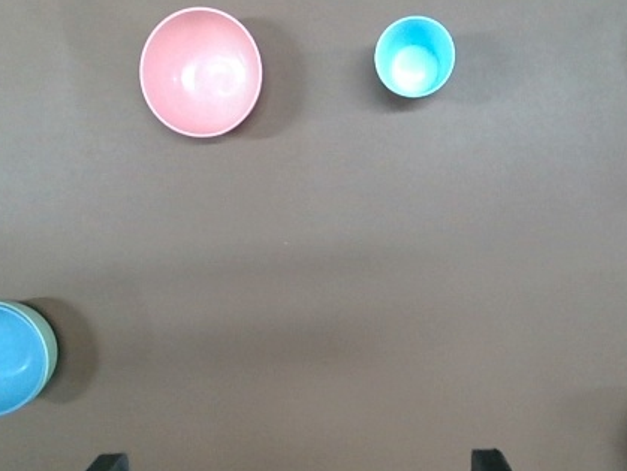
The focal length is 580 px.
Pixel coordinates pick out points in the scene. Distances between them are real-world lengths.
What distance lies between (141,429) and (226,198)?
0.322 meters

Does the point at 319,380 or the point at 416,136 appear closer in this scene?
the point at 416,136

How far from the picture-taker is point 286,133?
2.200ft

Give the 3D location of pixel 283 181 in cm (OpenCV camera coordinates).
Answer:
(-3.4, -6.2, 67.8)

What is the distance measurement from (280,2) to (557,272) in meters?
0.435

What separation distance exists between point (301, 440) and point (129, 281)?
0.290 m

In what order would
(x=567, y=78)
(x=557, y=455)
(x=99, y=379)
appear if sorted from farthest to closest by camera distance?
(x=99, y=379)
(x=557, y=455)
(x=567, y=78)

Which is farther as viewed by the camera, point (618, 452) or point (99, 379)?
point (99, 379)

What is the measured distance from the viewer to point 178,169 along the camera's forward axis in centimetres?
69.7

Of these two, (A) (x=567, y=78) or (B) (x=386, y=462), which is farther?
(B) (x=386, y=462)

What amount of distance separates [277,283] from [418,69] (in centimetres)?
29.2

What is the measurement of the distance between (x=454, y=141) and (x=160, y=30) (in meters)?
0.344

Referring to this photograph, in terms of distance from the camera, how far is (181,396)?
2.404ft

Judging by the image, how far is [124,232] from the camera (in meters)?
0.718

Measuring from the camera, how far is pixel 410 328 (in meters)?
0.672

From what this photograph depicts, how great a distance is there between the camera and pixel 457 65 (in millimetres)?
630

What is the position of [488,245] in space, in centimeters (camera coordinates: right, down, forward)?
(19.8, 1.2, 64.7)

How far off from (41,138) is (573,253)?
2.114 ft

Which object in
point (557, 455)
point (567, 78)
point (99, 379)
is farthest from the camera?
point (99, 379)

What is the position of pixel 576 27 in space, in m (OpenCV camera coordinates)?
(0.280, -0.222, 0.604)

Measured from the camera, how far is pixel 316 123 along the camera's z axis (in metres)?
0.663

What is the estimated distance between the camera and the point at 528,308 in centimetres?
64.7

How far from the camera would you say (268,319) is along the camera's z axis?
0.701 metres
